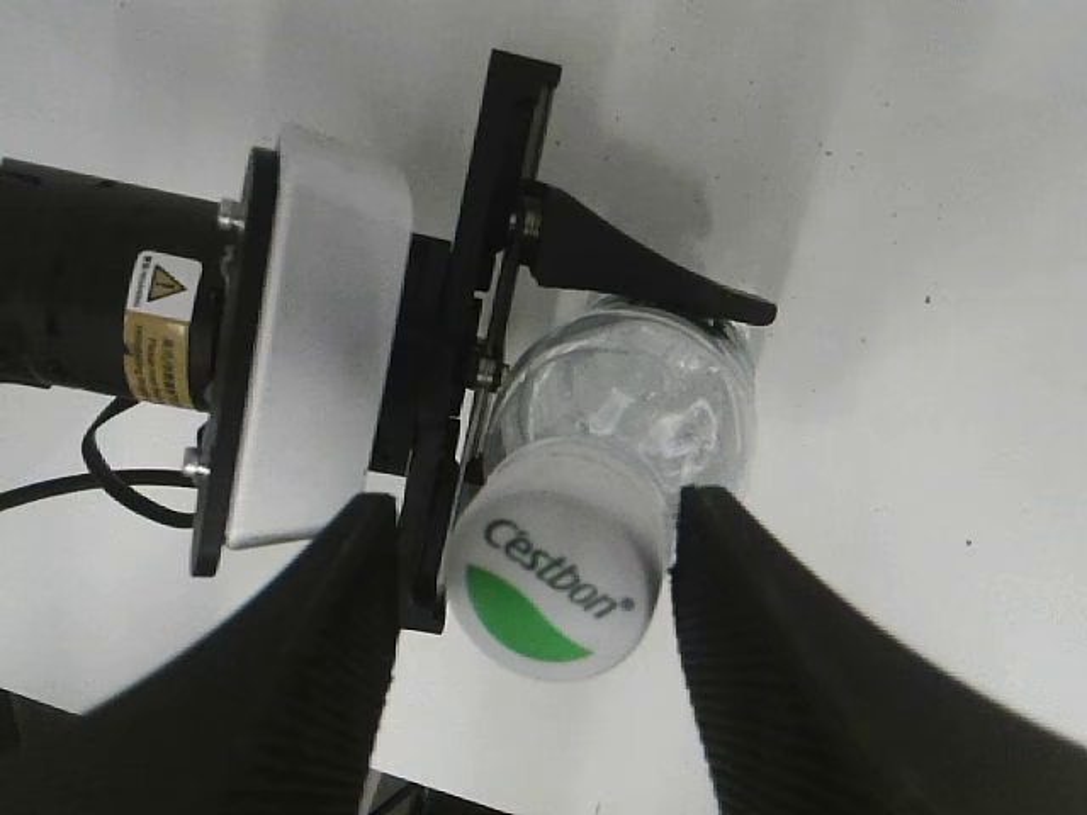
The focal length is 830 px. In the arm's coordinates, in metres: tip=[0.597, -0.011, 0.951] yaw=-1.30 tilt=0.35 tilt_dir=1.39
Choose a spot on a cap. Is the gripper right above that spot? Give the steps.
Cap: at (552, 583)
Going straight down, the gripper lands at: (540, 551)
Gap right in the picture: about 0.004 m
Gap up in the picture: about 0.000 m
Picture right, in the arm's axes = (cos(yaw), sin(yaw)) = (cos(-1.30), sin(-1.30)) = (0.267, -0.964)
Picture up, in the arm's axes = (-sin(yaw), cos(yaw)) = (0.964, 0.267)
Move = gap right * picture right + gap up * picture up = 0.004 * (0.267, -0.964) + 0.000 * (0.964, 0.267) = (0.001, -0.004) m
New position = tip + move = (0.597, -0.011) + (0.001, -0.004) = (0.598, -0.015) m
Length of the move = sqrt(0.001^2 + (-0.004)^2) = 0.004 m
Lined up (within 0.02 m)? 0.004 < 0.02, so yes
